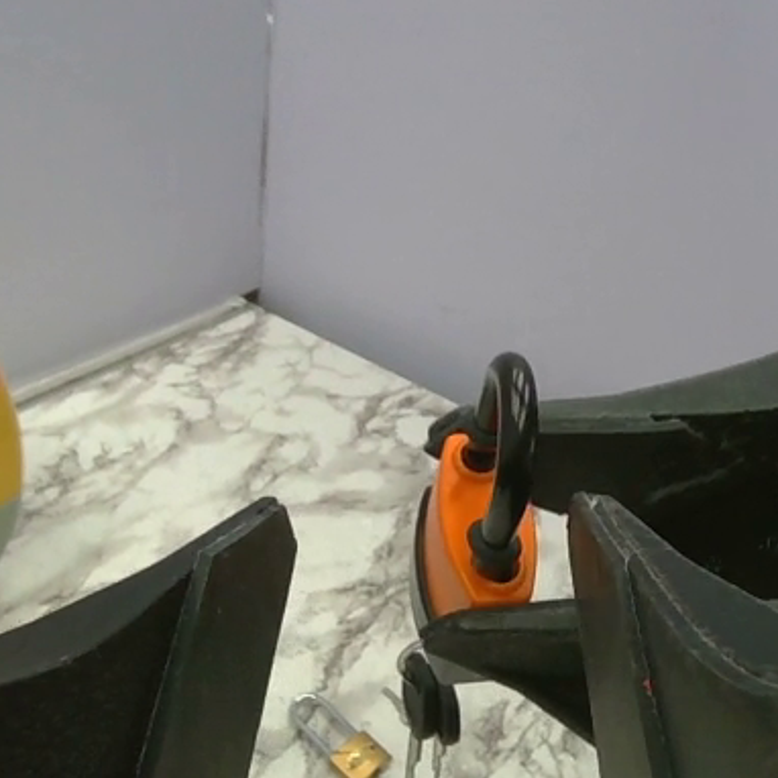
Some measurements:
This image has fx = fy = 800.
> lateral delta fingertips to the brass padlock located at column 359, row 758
Left 2.3 in
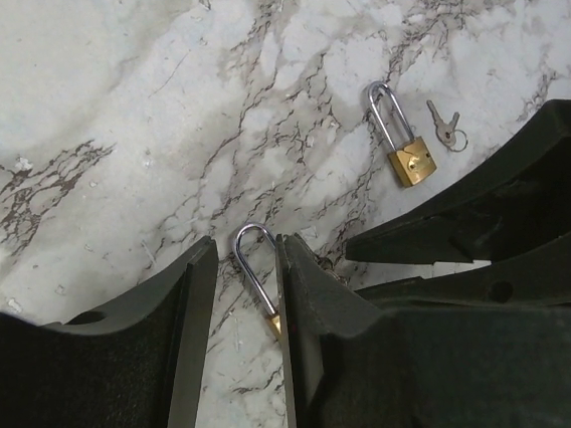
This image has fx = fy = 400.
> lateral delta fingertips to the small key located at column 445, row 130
Right 5.8 in
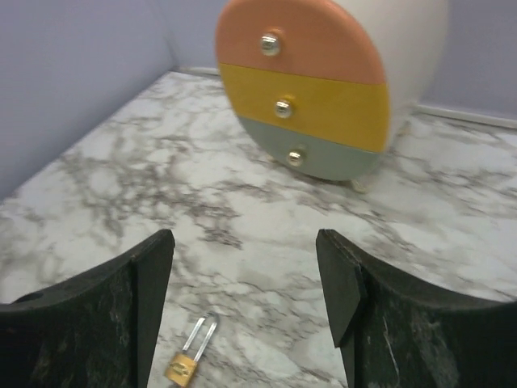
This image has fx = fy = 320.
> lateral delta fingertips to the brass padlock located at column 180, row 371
Left 3.0 in
